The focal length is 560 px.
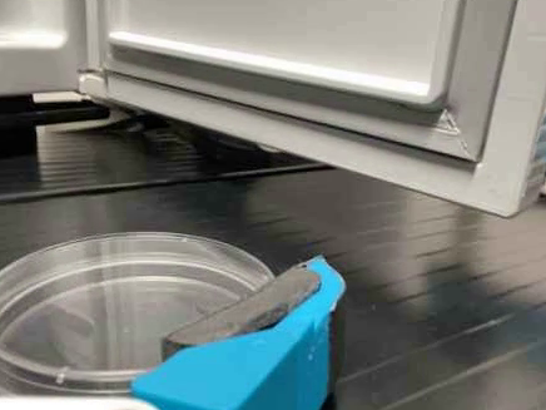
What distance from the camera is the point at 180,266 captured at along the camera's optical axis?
0.735ft

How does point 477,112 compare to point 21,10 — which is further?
point 21,10

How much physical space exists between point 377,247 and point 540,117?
10.7cm

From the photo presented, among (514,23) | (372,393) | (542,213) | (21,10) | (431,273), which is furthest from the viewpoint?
(21,10)

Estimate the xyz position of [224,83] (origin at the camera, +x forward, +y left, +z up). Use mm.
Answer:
(327, 28, 70)

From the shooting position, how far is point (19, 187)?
0.344 metres

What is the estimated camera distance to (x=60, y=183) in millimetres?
357

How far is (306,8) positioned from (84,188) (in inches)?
6.84

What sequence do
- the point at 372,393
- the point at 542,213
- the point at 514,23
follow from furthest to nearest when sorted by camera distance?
the point at 542,213 > the point at 514,23 > the point at 372,393

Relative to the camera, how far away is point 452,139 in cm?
22.8

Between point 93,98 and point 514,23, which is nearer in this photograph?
point 514,23

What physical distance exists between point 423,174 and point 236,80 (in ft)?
0.422

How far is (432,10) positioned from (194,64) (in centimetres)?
16.3

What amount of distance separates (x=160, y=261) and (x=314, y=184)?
0.185m

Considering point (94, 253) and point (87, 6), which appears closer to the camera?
point (94, 253)

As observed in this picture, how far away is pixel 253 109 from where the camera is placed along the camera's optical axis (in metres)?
0.316

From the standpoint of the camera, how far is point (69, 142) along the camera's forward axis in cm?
46.4

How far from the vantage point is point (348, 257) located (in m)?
0.272

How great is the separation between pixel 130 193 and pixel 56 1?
183 millimetres

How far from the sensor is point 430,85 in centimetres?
22.7

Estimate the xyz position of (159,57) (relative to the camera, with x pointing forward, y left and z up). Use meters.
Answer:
(0.370, 0.073, 0.095)

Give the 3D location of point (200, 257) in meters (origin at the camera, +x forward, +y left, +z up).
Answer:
(0.227, 0.029, -0.021)

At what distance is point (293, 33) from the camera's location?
0.283m
